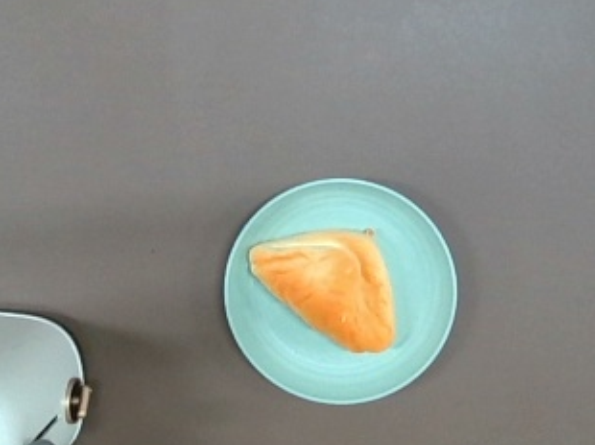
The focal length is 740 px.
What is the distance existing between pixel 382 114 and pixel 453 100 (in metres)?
0.06

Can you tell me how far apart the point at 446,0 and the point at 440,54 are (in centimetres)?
4.5

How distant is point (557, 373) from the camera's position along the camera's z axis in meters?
0.67

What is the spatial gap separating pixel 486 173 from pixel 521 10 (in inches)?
5.55

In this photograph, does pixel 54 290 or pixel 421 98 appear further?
pixel 54 290

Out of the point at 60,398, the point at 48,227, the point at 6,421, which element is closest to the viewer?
the point at 6,421

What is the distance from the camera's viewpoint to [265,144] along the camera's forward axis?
2.121 ft

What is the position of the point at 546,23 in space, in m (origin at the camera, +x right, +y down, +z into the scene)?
(0.210, -0.169, 0.619)

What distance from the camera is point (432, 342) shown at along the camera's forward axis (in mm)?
655

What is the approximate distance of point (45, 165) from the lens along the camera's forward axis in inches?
25.95

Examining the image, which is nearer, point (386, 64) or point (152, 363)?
point (386, 64)

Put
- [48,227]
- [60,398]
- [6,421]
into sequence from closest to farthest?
[6,421]
[60,398]
[48,227]

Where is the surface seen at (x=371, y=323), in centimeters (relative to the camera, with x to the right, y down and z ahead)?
(6.3, 8.6, 63.8)

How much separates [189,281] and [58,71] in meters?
0.22

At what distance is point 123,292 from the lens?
0.68m

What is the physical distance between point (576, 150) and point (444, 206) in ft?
0.40

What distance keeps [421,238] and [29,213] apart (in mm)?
351

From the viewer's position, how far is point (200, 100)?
643 mm

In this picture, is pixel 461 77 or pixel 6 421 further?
pixel 461 77

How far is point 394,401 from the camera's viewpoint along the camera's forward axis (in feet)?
2.23

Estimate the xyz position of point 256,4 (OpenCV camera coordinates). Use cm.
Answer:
(-3.5, -18.7, 62.8)

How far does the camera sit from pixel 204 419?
69.1 cm

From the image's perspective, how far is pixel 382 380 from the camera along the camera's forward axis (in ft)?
2.17
